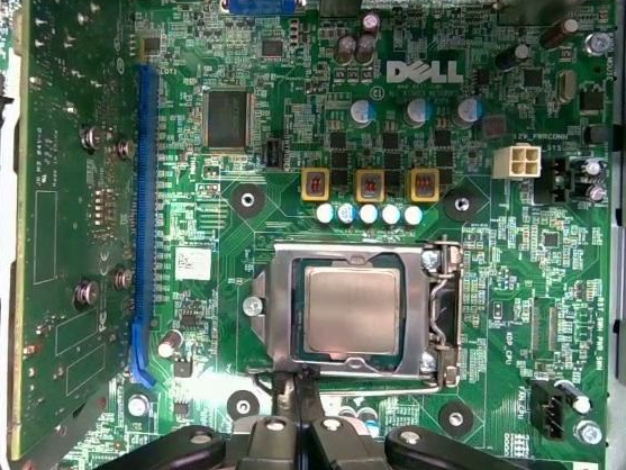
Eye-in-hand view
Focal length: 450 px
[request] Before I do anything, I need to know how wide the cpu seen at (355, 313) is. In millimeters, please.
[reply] 33
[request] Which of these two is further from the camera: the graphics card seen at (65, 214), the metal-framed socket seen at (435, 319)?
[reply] metal-framed socket
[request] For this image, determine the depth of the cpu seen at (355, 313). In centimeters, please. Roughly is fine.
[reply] 15
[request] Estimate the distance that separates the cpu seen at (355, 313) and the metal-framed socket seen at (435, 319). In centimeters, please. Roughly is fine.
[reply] 3
